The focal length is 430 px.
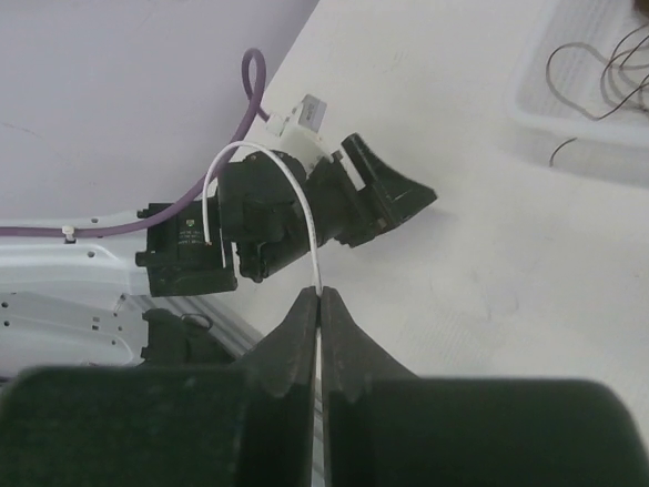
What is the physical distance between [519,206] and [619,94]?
6.21 inches

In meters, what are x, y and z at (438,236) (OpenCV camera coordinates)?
(0.140, -0.008, 0.533)

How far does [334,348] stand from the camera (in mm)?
88

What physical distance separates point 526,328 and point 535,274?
0.059 metres

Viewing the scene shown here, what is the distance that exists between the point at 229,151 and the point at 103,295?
0.278 m

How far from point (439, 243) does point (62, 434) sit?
1.720 ft

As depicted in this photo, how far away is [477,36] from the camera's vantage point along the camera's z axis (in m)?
0.619

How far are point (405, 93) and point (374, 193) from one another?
0.301 m

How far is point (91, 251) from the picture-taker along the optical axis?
348mm

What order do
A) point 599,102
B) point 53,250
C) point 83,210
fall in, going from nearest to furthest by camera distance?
point 53,250 → point 599,102 → point 83,210

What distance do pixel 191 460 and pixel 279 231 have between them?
1.103 ft

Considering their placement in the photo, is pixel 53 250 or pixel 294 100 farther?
pixel 294 100

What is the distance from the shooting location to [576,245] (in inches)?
17.55

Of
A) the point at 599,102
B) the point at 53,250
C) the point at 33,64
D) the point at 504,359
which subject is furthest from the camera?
the point at 33,64

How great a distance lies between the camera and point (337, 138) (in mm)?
693

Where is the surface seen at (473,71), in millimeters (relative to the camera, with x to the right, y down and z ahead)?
(206, -238, 600)

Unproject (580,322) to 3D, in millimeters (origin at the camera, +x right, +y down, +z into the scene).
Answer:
(248, 76, 418)

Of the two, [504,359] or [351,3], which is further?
[351,3]

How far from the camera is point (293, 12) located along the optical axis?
3.000 feet

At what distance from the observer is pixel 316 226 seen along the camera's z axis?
1.357 ft

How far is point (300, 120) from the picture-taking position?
41.9 cm

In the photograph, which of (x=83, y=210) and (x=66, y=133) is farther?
(x=83, y=210)

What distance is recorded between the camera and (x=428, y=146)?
1.940ft
